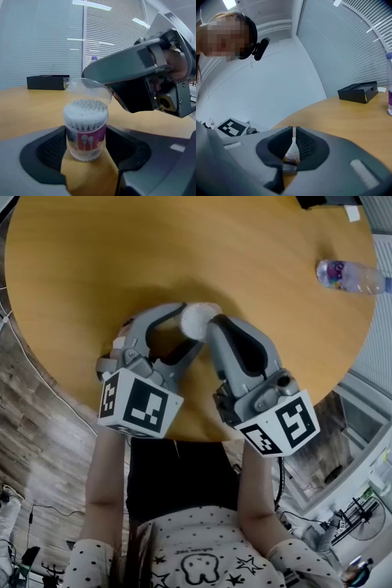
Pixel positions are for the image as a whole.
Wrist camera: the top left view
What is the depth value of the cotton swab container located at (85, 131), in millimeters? Roughly 76 millimeters
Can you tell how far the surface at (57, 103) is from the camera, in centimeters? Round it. Roughly 27 centimeters
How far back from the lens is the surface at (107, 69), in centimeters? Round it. Roughly 8 centimeters
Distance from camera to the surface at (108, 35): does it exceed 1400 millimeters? No
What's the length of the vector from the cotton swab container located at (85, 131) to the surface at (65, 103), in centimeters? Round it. Roughly 23 centimeters
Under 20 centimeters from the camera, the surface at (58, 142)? Yes
